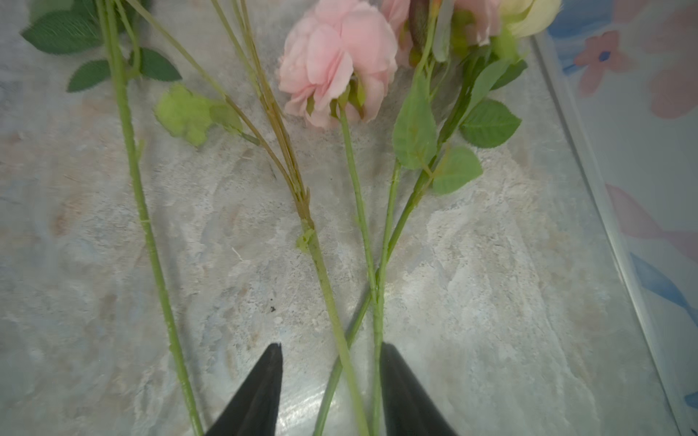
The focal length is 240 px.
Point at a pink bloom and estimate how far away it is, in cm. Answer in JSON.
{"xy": [340, 43], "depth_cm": 13.3}
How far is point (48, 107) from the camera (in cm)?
17.0
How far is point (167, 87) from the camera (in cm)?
17.7
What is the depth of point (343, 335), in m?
0.172
